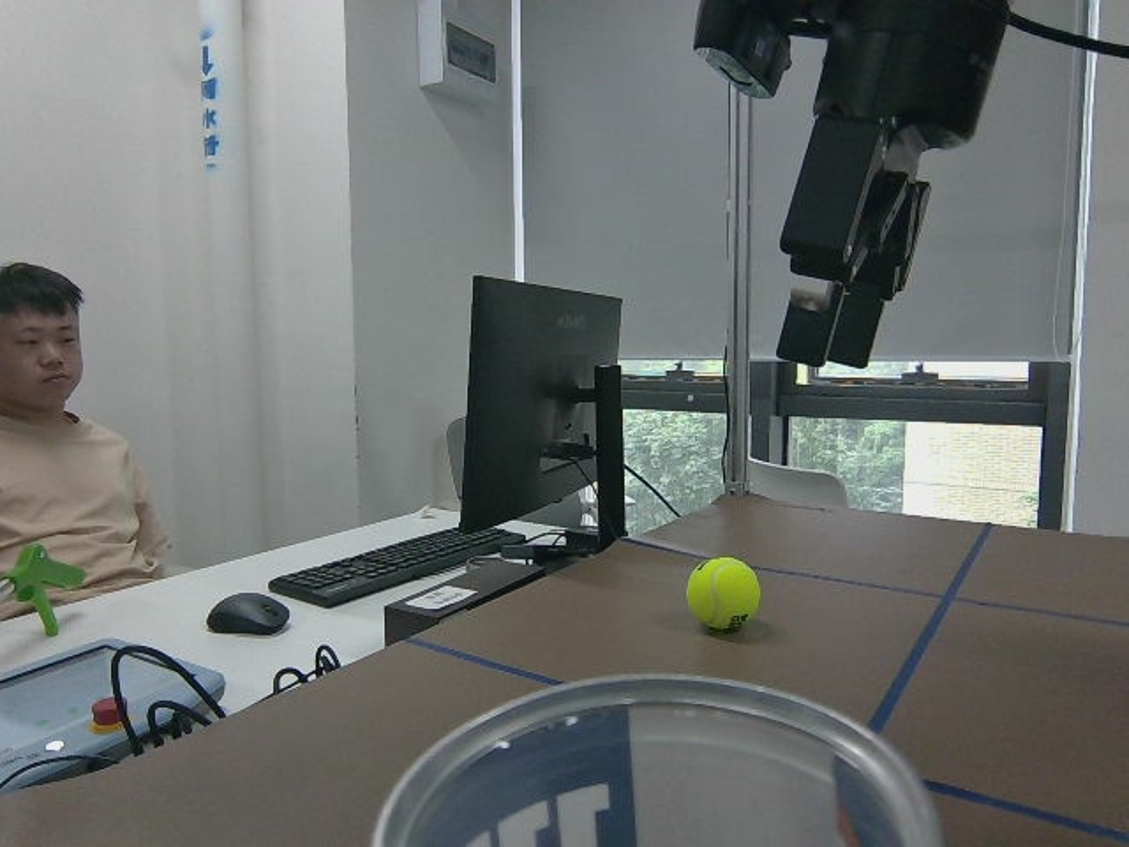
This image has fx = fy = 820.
Thinking about the keyboard at (343,581), would the ball at (724,586) need to go farther away from the camera or closer to the camera to end up in the same spot?
(a) farther (b) closer
-> (a)
Would the keyboard at (343,581) have to shift to the right or to the left to be centred horizontally in the shot?
(a) left (b) right
-> (b)
The ball at (724,586): which way does the keyboard at (343,581) have to move to get there, right or left?
(a) right (b) left
-> (a)
